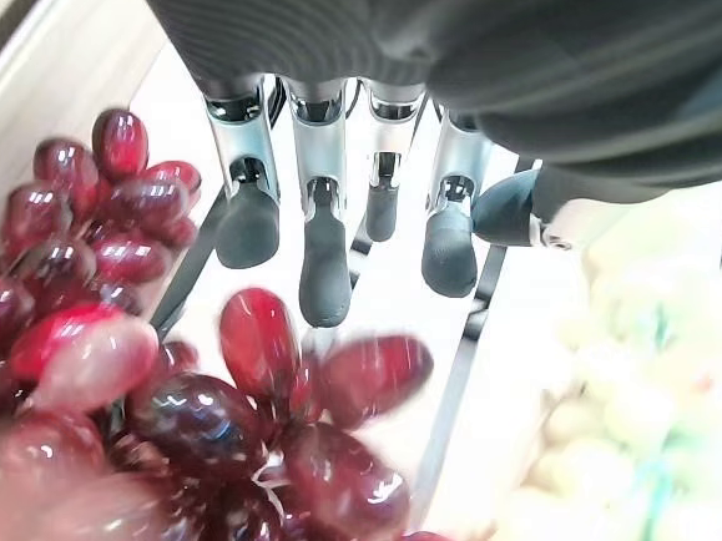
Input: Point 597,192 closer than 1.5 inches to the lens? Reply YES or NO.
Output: NO
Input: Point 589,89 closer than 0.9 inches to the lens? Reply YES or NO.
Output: NO
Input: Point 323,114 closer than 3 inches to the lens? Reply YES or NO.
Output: NO
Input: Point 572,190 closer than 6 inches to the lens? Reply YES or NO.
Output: YES
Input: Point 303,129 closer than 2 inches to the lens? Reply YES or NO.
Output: NO
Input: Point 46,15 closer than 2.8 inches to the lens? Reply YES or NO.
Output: NO
